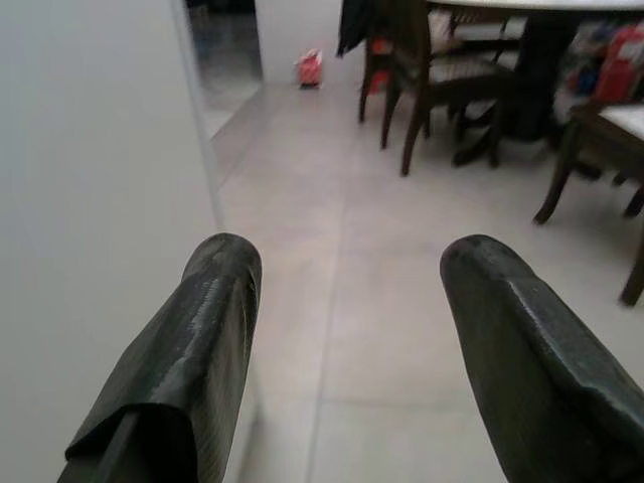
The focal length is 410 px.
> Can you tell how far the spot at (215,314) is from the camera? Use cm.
6.7 cm
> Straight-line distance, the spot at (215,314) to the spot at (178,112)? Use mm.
435 mm
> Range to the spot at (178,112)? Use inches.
17.6 in
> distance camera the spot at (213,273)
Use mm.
77 mm
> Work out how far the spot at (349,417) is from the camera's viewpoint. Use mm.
864 mm
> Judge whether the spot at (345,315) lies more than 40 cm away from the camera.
yes
